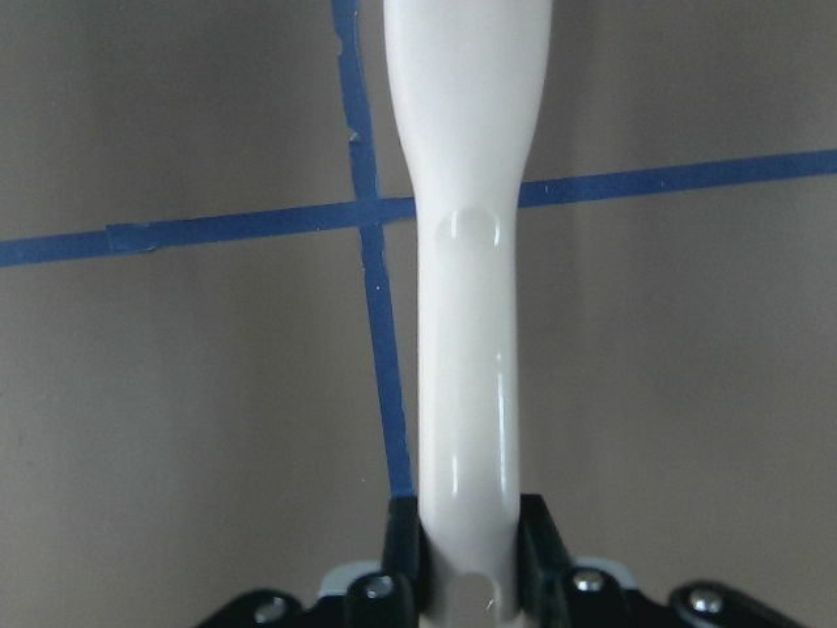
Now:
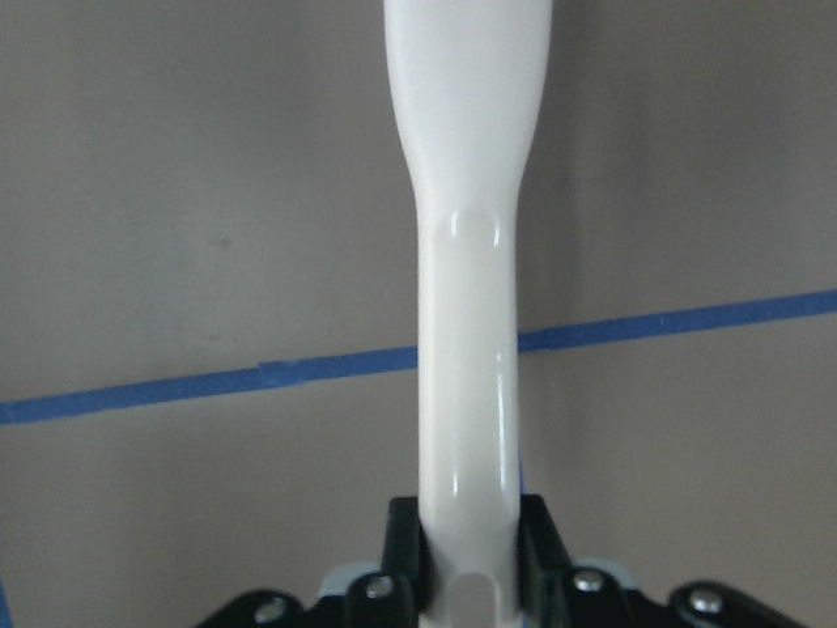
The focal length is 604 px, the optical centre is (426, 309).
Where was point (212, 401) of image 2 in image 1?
[55, 266]
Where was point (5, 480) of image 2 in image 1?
out of view
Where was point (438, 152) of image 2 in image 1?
moved
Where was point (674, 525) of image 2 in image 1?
[561, 414]
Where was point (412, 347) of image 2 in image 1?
[275, 211]
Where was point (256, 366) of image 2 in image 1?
[103, 229]
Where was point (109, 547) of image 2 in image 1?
out of view
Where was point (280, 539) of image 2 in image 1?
[135, 423]
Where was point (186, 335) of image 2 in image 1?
[24, 191]
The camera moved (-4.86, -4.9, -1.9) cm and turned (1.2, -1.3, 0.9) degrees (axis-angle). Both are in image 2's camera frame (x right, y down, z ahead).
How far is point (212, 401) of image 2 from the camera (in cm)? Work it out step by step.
In image 1: (55, 266)
Lens distortion: small
Corrected for the turn = (55, 266) rotated by (-1.2, 1.3, -0.9) degrees = (74, 285)
Disparity in x = 74 - 212 = -138 px
Pixels from centre = 74 - 426 = -352 px
Depth = (focal length × move right - pixels from centre × move ahead) / disparity = (604 × (-4.86) - (-352) × (-1.9)) / (-138) = (-2935.44 - 668.8) / (-138) = -3604.24 / (-138) = 26.1 cm
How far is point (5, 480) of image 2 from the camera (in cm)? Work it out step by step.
In image 1: out of view, so can't triangulate
Estimated depth ≈ 26.2 cm
